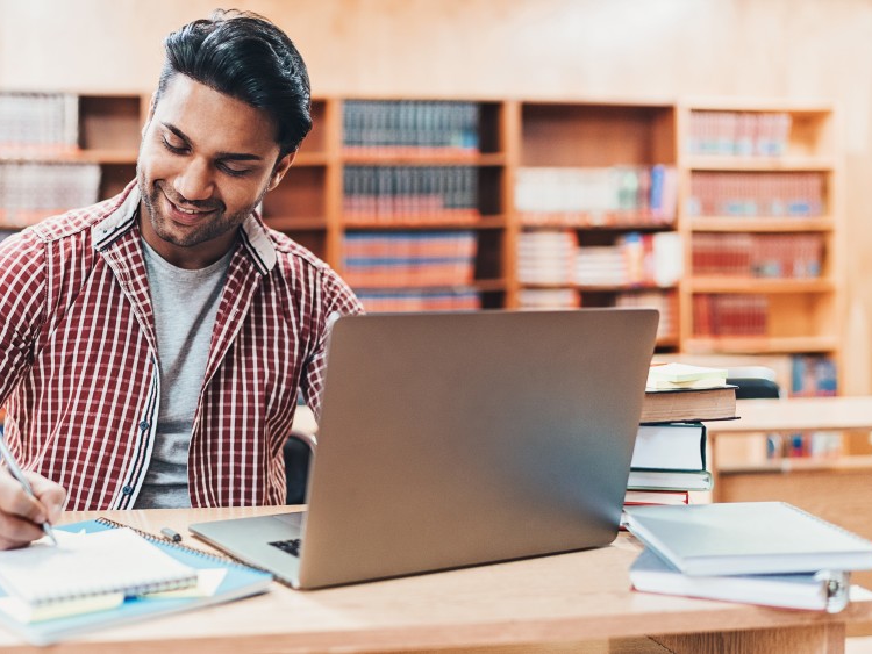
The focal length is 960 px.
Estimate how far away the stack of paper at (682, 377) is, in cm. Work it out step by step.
Opposite edges: (647, 378), (727, 374)
True size ~ 9.2 cm
Size in the image = sqrt((727 - 647)**2 + (378 - 374)**2) = 80 px
Distance = focal length * true size / size in the image = 960 * 9.2 / 80 = 110.4 cm
